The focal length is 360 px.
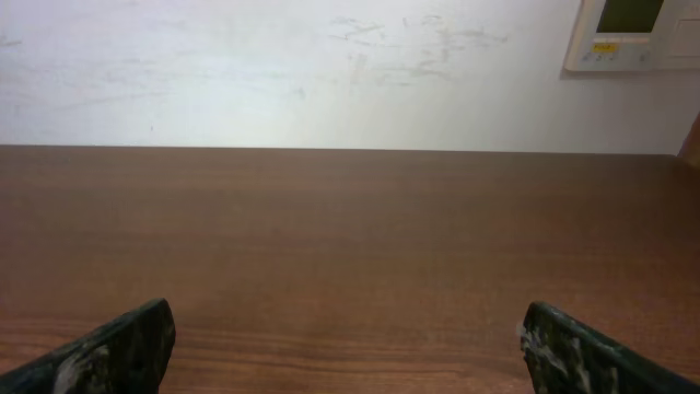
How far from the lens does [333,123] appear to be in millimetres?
612

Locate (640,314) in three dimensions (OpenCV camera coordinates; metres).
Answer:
(0.264, 0.107, 0.317)

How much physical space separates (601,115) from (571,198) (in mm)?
210

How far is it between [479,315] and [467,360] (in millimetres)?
50

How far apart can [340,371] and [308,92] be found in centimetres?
44.6

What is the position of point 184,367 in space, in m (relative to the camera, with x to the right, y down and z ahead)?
(-0.124, 0.131, 0.269)

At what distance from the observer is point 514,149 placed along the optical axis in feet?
2.068

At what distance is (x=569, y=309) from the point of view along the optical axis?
321 millimetres

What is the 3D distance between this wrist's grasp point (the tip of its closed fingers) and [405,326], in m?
0.229

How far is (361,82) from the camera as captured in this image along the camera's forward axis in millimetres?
579

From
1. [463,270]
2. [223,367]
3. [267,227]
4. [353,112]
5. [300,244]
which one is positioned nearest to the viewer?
[223,367]

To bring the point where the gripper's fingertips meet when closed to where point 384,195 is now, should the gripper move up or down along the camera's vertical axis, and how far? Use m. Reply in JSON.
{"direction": "up", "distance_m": 0.035}

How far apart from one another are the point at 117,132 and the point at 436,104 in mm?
560

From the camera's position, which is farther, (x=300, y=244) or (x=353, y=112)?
(x=353, y=112)

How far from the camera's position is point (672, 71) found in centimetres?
56.3

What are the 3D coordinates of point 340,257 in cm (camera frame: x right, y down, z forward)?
(-0.7, 6.7, 38.3)

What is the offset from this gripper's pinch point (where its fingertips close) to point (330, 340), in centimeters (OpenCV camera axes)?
(-1.3, 8.5, 19.6)

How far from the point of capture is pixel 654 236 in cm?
41.7

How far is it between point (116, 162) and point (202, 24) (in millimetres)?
269

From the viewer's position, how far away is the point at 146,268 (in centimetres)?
36.4

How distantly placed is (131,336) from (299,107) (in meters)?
0.554

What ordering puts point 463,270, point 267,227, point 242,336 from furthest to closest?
point 267,227 > point 463,270 > point 242,336

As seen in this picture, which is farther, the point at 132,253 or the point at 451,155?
the point at 451,155

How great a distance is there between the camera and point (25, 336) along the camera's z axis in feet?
0.960

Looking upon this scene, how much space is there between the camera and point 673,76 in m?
0.566

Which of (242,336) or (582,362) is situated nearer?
(582,362)

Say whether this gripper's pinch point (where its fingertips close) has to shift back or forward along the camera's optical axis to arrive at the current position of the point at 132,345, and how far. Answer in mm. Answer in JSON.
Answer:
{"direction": "back", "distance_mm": 17}
